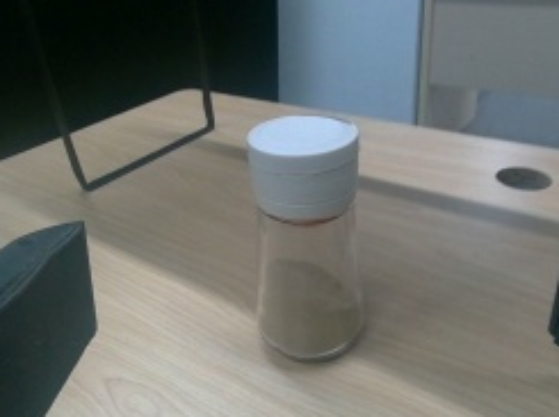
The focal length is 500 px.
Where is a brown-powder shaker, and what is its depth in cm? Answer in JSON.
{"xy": [309, 242], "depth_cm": 29.6}
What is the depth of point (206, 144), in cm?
68.3
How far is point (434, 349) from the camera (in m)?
0.33
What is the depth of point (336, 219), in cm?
28.8
